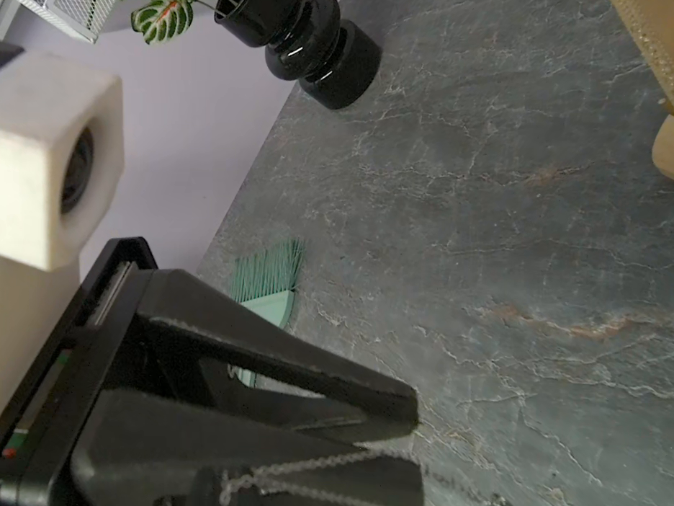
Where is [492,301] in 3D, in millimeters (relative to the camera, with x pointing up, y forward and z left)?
(-31, 392, -105)

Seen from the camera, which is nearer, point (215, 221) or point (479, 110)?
point (479, 110)

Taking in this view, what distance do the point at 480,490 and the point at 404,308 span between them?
0.445 feet

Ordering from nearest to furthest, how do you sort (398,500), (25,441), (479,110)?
(25,441)
(398,500)
(479,110)

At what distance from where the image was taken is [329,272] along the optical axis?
512mm

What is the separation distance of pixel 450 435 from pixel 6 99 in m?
0.361

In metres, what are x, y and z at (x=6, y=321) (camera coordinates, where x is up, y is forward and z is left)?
(-0.014, 0.092, 0.071)

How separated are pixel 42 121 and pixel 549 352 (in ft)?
1.132

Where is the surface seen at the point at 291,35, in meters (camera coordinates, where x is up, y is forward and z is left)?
(0.219, 0.515, 0.051)

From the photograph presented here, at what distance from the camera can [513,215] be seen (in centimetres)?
40.5

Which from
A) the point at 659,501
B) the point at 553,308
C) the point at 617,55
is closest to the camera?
the point at 659,501

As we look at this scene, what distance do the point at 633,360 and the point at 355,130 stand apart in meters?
0.336

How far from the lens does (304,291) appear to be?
52.7cm

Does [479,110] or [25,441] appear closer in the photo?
[25,441]

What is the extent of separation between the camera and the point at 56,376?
11.2 centimetres

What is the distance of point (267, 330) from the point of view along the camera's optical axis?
0.441ft

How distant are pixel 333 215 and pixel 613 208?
25.3cm

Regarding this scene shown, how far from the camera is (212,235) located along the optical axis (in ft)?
2.385

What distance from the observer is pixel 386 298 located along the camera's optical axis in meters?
0.455

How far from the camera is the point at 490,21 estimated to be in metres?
0.489

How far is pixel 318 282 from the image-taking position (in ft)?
1.706

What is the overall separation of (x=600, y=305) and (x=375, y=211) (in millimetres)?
207

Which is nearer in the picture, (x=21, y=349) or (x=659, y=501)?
(x=21, y=349)
